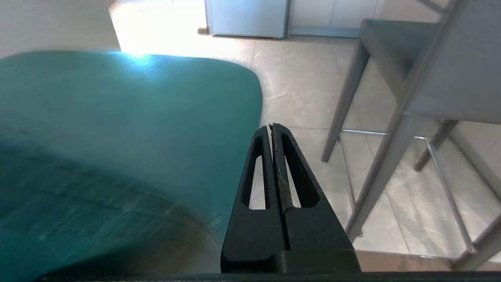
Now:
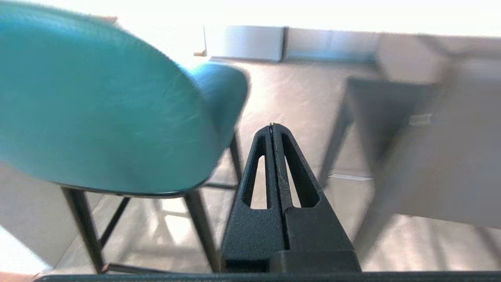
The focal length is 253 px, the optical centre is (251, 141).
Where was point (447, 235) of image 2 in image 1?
[454, 188]
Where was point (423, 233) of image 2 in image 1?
[431, 185]
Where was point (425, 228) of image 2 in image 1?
[433, 180]
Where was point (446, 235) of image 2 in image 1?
[454, 189]
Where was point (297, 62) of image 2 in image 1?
[301, 38]
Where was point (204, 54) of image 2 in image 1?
[208, 31]
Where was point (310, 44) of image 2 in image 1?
[314, 20]
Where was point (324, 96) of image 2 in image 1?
[329, 69]
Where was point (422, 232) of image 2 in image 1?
[431, 183]
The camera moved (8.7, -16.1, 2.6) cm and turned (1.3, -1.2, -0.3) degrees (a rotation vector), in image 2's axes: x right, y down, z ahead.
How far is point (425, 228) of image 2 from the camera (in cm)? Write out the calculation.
In image 1: (433, 180)
Lens distortion: small
Without the rotation = (433, 180) rotated by (-1.3, 1.2, 0.3) degrees = (442, 188)
Disparity in y = 188 − 228 = -40 px
Pixels from centre = 188 − 141 = 47 px
Depth = (focal length × move down − pixels from centre × move ahead) / disparity = (253 × (-16.1) − 47 × 2.6) / (-40) = (-4073.3 − 122.2) / (-40) = -4195.5 / (-40) = 104.9 cm
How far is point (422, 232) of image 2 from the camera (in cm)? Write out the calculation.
In image 1: (431, 183)
Lens distortion: small
Without the rotation = (431, 183) rotated by (-1.3, 1.2, 0.3) degrees = (440, 191)
Disparity in y = 191 − 232 = -41 px
Pixels from centre = 191 − 141 = 50 px
Depth = (focal length × move down − pixels from centre × move ahead) / disparity = (253 × (-16.1) − 50 × 2.6) / (-41) = (-4073.3 − 130) / (-41) = -4203.3 / (-41) = 102.5 cm
